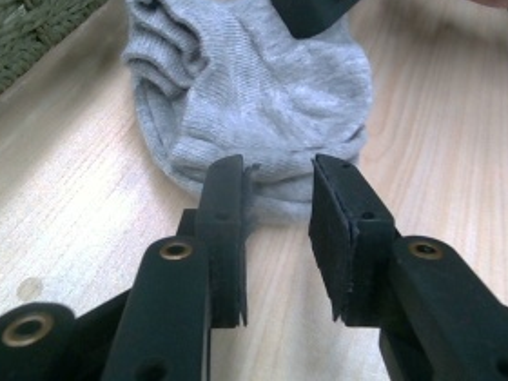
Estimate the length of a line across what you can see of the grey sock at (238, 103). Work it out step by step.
True span: about 7.4 cm
Endpoints: (135, 95), (365, 114)
Span in the image = sqrt((365 - 135)^2 + (114 - 95)^2) = 231 px
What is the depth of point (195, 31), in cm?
10.3
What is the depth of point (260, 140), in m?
0.107
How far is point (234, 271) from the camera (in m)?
0.070
